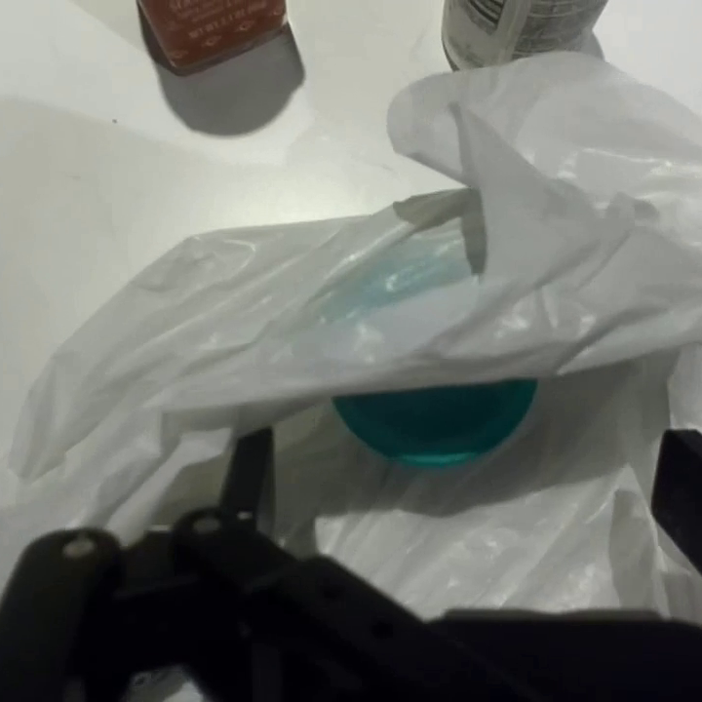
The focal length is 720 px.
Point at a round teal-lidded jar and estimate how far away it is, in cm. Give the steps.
Location: (432, 427)
Opposite edges: (356, 435), (522, 420)
Size in the image = sqrt((522 - 356)^2 + (435 - 420)^2) = 167 px
Physical size: about 3.9 cm
Distance = focal length * physical size / size in the image = 720 * 3.9 / 167 = 16.8 cm
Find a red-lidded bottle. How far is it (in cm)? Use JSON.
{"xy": [207, 30], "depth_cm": 21.6}
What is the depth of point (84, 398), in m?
0.193
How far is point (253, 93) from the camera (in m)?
0.237
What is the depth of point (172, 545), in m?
0.112
